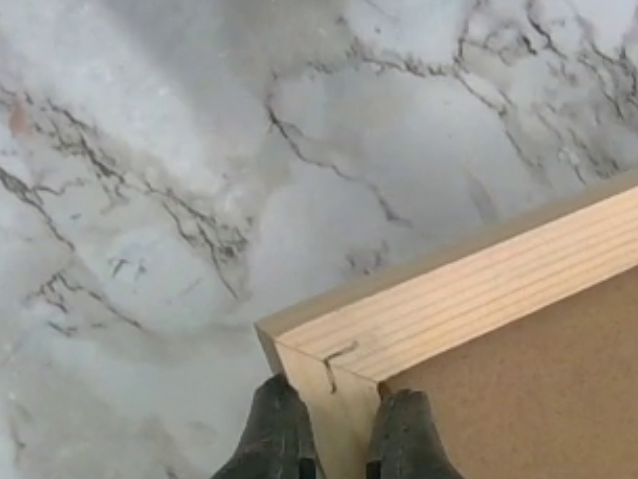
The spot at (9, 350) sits 225 mm from the camera.
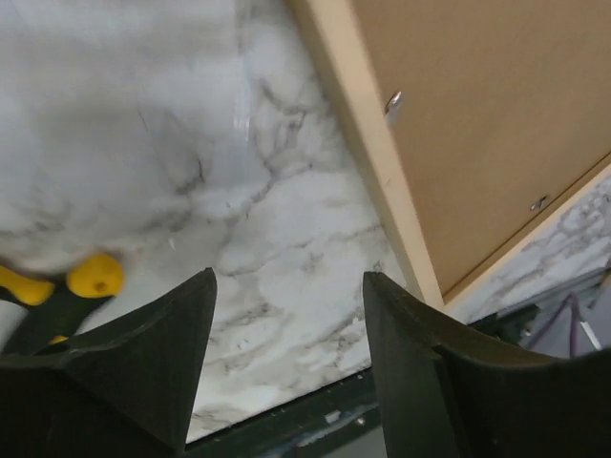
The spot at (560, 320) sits 597 mm from the camera.
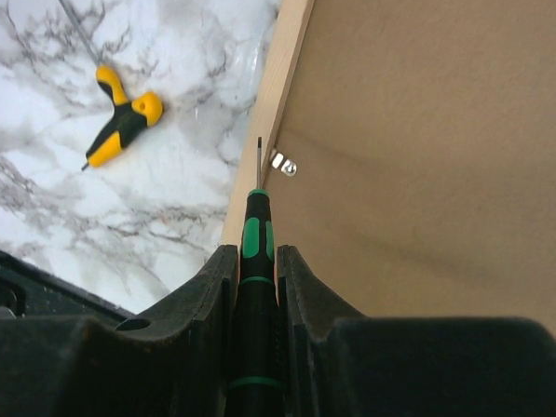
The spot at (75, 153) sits 289 mm from the camera.
